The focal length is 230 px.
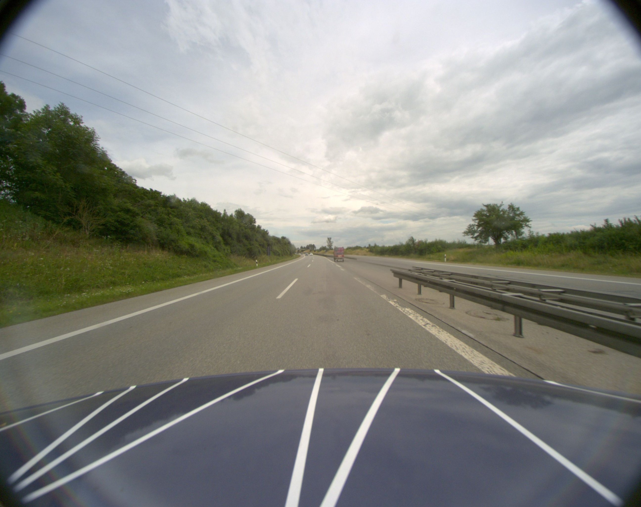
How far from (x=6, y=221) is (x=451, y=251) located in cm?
4790

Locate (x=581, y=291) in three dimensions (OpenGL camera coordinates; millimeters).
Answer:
(10300, -1428, -8945)

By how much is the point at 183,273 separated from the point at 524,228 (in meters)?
40.1

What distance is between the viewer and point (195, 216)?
91.3 feet

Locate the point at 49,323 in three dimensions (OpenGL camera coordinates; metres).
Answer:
(-7.46, -1.85, -6.16)

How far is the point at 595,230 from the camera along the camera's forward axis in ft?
62.6

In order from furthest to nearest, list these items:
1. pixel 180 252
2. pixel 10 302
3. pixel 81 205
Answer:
pixel 180 252, pixel 81 205, pixel 10 302

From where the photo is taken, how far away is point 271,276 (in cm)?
1716

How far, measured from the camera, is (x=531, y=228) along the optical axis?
2894cm

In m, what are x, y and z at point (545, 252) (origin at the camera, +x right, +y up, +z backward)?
(21.67, 0.36, -21.78)

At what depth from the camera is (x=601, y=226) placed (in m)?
18.6

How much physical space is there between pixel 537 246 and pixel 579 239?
428cm

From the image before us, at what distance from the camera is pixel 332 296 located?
8.52 meters

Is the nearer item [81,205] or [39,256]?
[39,256]

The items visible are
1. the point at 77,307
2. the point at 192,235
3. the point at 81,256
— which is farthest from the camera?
the point at 192,235

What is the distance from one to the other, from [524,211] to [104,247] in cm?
4434

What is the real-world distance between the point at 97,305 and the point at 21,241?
28.3ft

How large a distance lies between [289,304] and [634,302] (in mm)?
10910

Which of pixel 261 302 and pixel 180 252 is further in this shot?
pixel 180 252

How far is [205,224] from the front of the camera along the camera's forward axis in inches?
1085

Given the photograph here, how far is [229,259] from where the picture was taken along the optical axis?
30.9m

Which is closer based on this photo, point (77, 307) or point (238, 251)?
point (77, 307)

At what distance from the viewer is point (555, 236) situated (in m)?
22.9
